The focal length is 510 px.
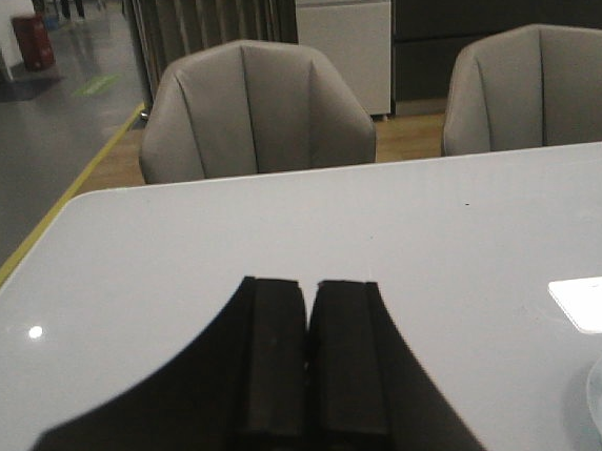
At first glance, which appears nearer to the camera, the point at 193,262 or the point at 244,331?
the point at 244,331

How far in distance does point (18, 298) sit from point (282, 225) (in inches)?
13.44

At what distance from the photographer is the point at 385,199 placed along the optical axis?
78.9cm

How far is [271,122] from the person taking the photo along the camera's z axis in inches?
45.81

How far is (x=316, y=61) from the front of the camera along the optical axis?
3.720ft

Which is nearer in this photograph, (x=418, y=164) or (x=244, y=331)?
(x=244, y=331)

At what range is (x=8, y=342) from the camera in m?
0.57

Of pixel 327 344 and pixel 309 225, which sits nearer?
pixel 327 344

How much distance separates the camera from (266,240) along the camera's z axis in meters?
0.71

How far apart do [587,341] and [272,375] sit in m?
0.50

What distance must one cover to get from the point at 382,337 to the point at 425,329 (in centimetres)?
45.5

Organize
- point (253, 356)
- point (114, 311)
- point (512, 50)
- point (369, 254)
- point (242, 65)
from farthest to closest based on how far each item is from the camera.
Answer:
point (242, 65), point (512, 50), point (369, 254), point (114, 311), point (253, 356)

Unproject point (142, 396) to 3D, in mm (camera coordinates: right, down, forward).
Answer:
(-22, 24, 74)

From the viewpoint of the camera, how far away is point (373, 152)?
109.6 centimetres

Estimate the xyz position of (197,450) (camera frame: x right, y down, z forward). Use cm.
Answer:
(-1.3, 2.7, 6.5)

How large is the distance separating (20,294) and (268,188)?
38.4cm

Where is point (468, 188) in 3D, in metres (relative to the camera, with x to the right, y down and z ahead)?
(0.260, -0.057, 0.794)

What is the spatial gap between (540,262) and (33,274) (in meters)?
0.63

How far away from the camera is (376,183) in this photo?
2.756ft

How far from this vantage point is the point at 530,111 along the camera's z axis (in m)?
1.08

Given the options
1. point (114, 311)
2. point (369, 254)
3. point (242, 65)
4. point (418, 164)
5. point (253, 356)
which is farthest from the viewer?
point (242, 65)

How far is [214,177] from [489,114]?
0.61 metres

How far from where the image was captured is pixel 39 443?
6.3cm
